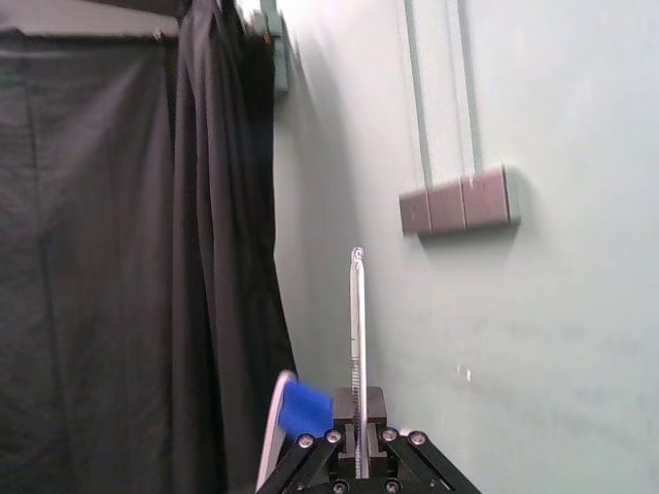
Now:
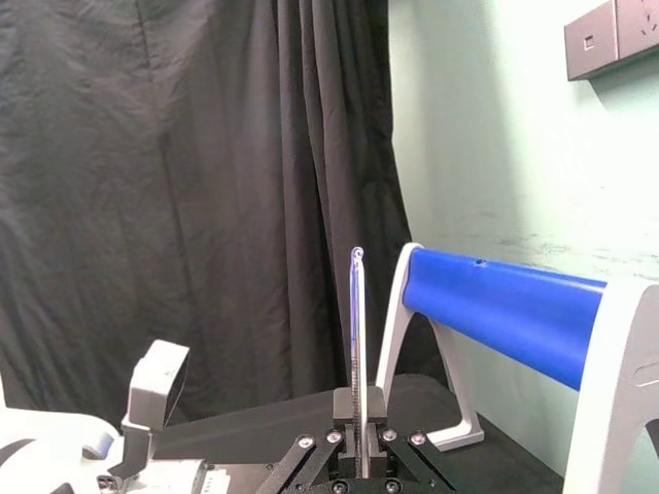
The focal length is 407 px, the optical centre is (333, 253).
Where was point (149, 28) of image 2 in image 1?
[40, 131]
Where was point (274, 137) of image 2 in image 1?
[164, 243]
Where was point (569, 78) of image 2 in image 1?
[405, 233]
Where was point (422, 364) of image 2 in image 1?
hidden
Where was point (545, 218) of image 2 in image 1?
[394, 330]
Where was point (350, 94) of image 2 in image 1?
[239, 216]
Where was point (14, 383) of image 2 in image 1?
out of view
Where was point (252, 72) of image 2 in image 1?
[146, 183]
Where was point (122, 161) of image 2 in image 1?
out of view
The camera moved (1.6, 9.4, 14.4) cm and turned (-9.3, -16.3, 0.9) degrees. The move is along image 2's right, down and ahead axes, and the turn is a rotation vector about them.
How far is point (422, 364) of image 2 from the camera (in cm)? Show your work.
In image 1: hidden, so can't triangulate
Estimated depth ≈ 109.7 cm
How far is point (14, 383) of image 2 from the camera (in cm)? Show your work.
In image 1: out of view, so can't triangulate
Estimated depth ≈ 129.6 cm
